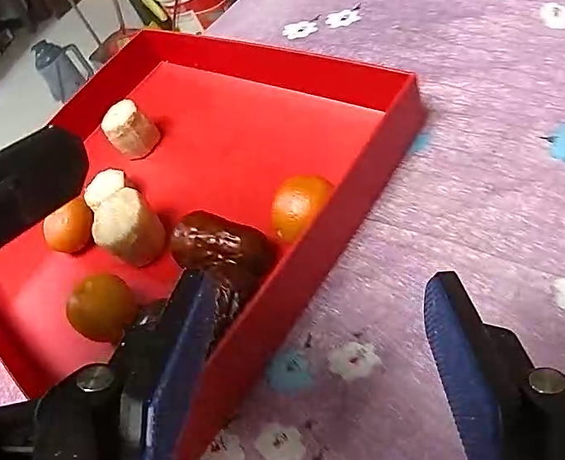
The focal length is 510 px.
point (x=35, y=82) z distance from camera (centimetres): 261.3
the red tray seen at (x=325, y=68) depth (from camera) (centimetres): 27.1
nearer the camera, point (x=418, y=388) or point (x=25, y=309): point (x=418, y=388)
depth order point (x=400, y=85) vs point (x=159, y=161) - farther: point (x=159, y=161)
